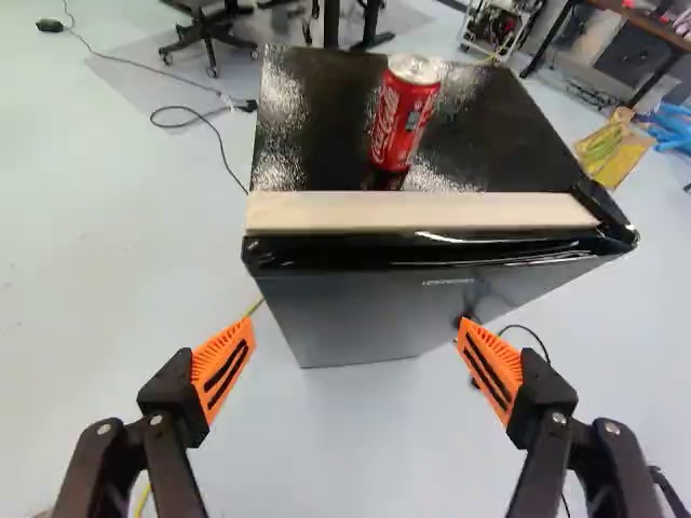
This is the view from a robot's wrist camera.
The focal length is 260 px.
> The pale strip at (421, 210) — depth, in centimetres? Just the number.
31.5
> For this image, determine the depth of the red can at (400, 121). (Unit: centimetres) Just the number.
27.8
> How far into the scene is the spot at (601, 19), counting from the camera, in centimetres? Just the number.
206.4
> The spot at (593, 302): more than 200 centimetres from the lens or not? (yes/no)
No.
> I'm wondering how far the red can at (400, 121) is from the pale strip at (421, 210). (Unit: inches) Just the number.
4.0
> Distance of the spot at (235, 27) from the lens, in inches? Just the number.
80.9
